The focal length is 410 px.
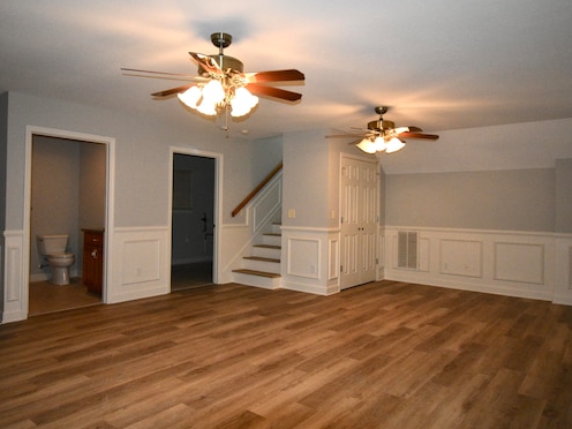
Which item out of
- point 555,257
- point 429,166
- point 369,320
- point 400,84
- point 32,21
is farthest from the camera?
point 429,166

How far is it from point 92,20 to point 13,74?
1694 millimetres

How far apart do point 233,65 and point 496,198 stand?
516cm

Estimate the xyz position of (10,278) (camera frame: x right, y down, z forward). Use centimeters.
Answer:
(-298, 69, 436)

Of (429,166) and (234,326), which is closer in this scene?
(234,326)

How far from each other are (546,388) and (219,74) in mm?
3239

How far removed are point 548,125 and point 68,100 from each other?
240 inches

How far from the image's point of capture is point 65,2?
2394 mm

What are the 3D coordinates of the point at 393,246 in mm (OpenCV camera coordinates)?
(1942, 569, 7393)

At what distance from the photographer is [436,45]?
9.90 ft

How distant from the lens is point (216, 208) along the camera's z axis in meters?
6.63

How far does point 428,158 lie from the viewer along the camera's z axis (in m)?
6.80

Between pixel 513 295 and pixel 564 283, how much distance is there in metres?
0.70

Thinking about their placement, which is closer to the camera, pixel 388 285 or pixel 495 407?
pixel 495 407

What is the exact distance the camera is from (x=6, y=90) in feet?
14.0

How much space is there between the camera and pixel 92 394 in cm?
273

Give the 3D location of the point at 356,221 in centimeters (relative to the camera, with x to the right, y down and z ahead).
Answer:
(115, 12, 664)

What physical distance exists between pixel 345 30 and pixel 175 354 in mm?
2925

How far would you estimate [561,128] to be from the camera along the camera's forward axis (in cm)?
541

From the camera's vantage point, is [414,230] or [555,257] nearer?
[555,257]

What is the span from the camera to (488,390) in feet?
9.72

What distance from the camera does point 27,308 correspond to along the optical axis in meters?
4.48

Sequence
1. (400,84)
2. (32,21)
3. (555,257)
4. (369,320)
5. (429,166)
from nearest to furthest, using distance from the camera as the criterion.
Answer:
(32,21) → (400,84) → (369,320) → (555,257) → (429,166)
